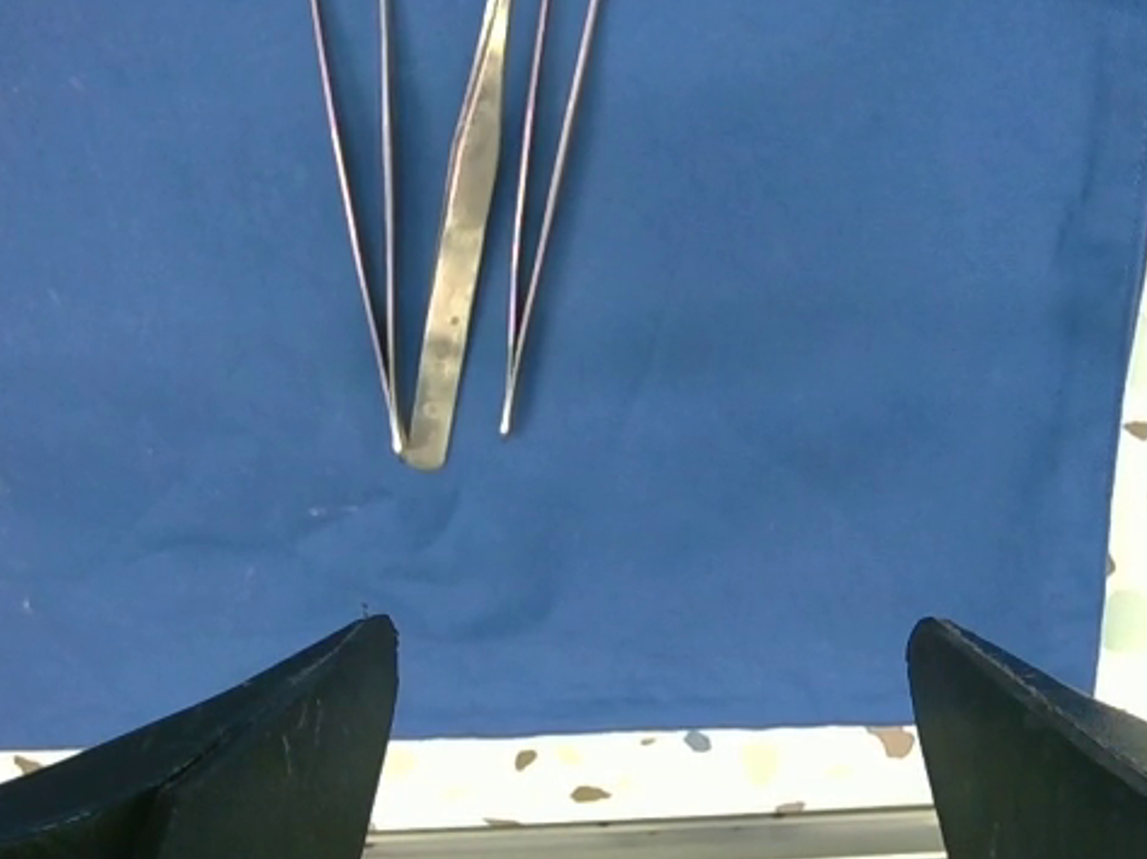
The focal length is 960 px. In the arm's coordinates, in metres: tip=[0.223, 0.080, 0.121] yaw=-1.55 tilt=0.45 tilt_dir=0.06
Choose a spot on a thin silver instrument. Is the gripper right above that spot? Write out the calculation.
Thin silver instrument: pixel (521, 308)
Spot straight below the gripper: (662, 432)
Offset right in the image ≈ -0.033 m
Offset up in the image ≈ 0.032 m
Image right, in the arm's axes = (cos(yaw), sin(yaw)) = (cos(-1.55), sin(-1.55)) = (0.021, -1.000)
Image up, in the arm's axes = (-sin(yaw), cos(yaw)) = (1.000, 0.021)
Move = offset right · image right + offset up · image up = -0.033 · (0.021, -1.000) + 0.032 · (1.000, 0.021) = (0.031, 0.034) m
Target = tip + move = (0.223, 0.080) + (0.031, 0.034) = (0.254, 0.114) m
Distance to move = √(0.031² + 0.034²) = 0.046 m
Lined up (within 0.02 m)? 0.046 ≥ 0.02, so no
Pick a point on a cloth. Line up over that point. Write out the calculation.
Cloth: pixel (838, 318)
Spot straight below the gripper: (662, 432)
Offset right in the image ≈ 0.043 m
Offset up in the image ≈ 0.029 m
Image right, in the arm's axes = (cos(yaw), sin(yaw)) = (cos(-1.55), sin(-1.55)) = (0.021, -1.000)
Image up, in the arm's axes = (-sin(yaw), cos(yaw)) = (1.000, 0.021)
Move = offset right · image right + offset up · image up = 0.043 · (0.021, -1.000) + 0.029 · (1.000, 0.021) = (0.030, -0.042) m
Target = tip + move = (0.223, 0.080) + (0.030, -0.042) = (0.253, 0.038) m
Distance to move = √(0.030² + (-0.042)²) = 0.052 m
Lined up before the move (within 0.02 m)? 0.052 ≥ 0.02, so no
